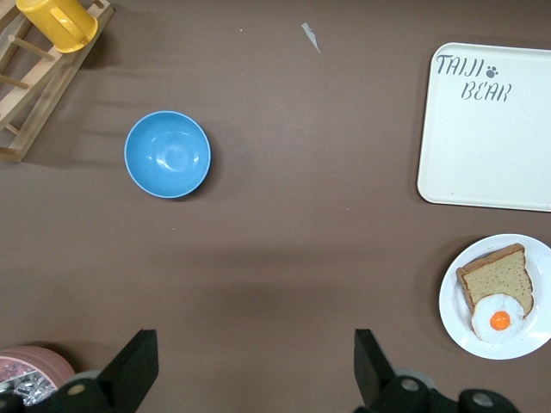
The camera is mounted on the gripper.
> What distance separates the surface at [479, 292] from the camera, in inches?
21.8 inches
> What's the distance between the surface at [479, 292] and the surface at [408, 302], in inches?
4.5 inches
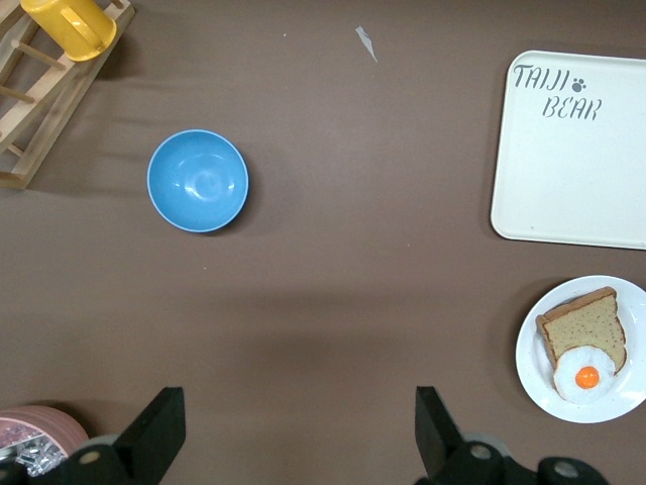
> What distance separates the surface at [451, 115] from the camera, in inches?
22.1 inches
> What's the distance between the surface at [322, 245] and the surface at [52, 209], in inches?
16.0 inches
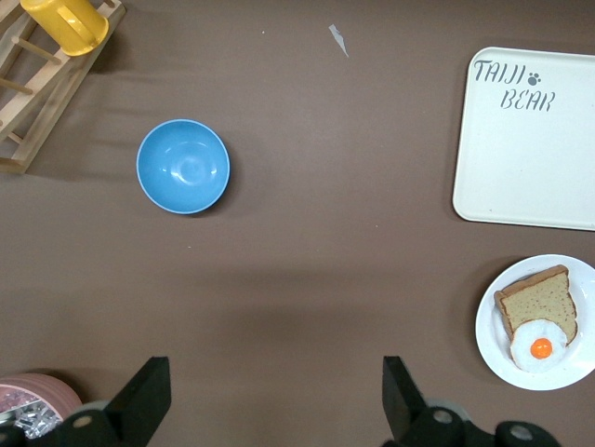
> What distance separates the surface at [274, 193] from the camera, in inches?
22.7 inches
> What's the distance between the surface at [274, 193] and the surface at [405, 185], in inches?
8.2 inches
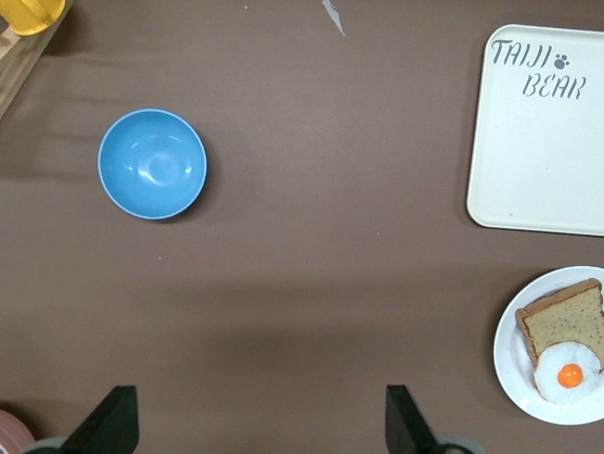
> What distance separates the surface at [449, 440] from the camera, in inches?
23.7 inches
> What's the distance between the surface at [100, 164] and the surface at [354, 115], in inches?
13.2 inches
